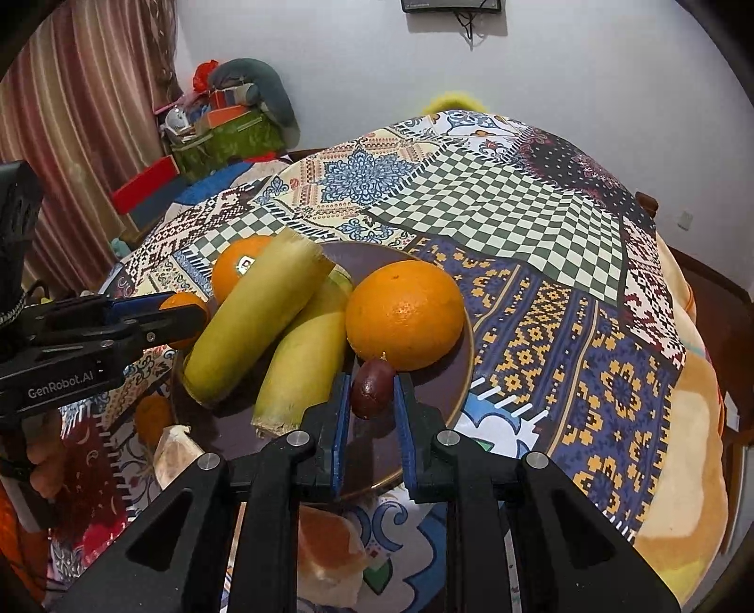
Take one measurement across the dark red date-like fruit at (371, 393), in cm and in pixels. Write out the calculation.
True span ≈ 2.6 cm
Endpoints: (369, 419), (375, 358)
Span in pixels = √((375 - 369)² + (419 - 358)²) = 61 px
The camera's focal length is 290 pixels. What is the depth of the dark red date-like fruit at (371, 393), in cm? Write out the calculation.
Distance = focal length · true span / span in pixels = 290 · 2.6 / 61 = 12.4 cm
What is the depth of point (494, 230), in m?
0.250
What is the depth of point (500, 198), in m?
0.285
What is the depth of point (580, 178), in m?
0.303
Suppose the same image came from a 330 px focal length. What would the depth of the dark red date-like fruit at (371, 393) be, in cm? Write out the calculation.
Distance = focal length · true span / span in pixels = 330 · 2.6 / 61 = 14.1 cm
